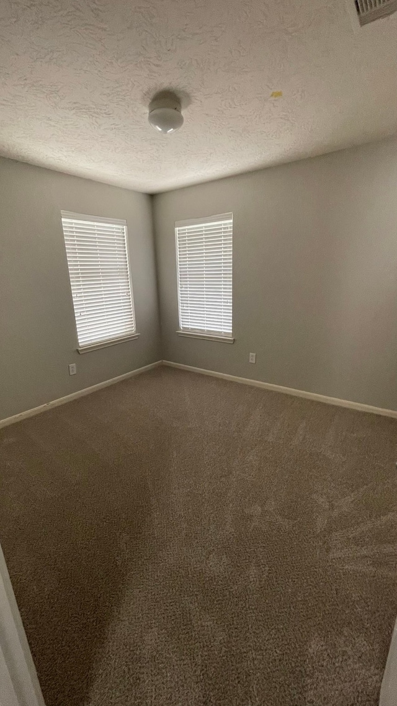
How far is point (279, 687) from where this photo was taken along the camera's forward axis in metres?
0.98

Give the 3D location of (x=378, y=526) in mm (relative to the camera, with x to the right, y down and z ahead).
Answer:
(1012, 974, 1579)

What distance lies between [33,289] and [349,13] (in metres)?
2.90

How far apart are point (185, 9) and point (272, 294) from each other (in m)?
2.32

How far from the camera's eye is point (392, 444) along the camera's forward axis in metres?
2.29

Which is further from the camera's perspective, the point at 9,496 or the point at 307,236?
the point at 307,236

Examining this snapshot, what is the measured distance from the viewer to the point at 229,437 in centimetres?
246

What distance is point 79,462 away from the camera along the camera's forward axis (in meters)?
2.19

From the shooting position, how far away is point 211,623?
3.81ft

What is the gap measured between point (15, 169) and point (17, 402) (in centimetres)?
217

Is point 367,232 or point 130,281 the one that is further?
point 130,281

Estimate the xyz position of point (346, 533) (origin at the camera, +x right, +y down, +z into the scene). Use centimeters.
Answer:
(81, 99, 154)

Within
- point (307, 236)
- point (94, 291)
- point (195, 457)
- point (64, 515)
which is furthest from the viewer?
point (94, 291)

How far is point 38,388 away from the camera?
296cm

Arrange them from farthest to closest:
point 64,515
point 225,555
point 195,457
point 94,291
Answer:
point 94,291, point 195,457, point 64,515, point 225,555

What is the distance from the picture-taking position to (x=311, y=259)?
2836mm

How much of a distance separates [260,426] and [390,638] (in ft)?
5.14

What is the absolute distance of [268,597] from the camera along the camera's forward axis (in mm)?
1249

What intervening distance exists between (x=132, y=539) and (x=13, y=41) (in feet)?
8.09

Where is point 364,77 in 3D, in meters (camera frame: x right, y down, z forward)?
(0.92, -1.53, 1.56)

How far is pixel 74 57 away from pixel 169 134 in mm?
850

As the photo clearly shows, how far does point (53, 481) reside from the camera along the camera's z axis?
2.00 m

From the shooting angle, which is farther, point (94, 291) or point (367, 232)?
point (94, 291)
